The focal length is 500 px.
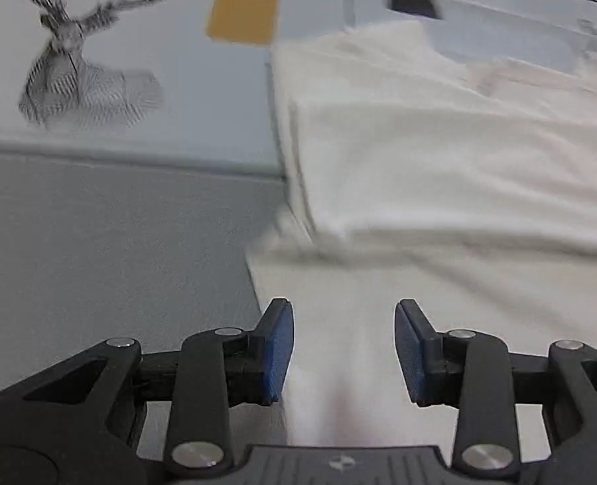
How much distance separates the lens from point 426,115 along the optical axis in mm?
357

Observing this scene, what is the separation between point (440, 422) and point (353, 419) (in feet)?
0.180

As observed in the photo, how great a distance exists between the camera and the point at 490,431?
67 millimetres

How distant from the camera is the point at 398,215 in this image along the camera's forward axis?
1.110 ft

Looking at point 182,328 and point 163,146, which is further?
point 163,146

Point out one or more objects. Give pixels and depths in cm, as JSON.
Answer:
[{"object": "white garment", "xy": [499, 173], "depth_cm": 34.9}]

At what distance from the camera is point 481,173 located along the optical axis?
0.349 metres

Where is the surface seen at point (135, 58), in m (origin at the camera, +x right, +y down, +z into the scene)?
(-0.137, -0.148, 0.372)

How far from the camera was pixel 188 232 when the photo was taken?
32.1 cm

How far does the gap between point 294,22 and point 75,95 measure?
201 millimetres

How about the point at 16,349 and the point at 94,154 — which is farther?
the point at 94,154

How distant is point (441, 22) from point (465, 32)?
26 mm

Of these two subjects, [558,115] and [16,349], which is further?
[558,115]

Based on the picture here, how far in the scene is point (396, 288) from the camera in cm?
32.3

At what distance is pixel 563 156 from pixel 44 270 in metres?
0.401

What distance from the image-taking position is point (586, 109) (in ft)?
1.376

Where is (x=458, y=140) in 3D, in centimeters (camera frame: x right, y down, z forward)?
(12.0, -7.6, 35.4)

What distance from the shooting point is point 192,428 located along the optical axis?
0.071 metres
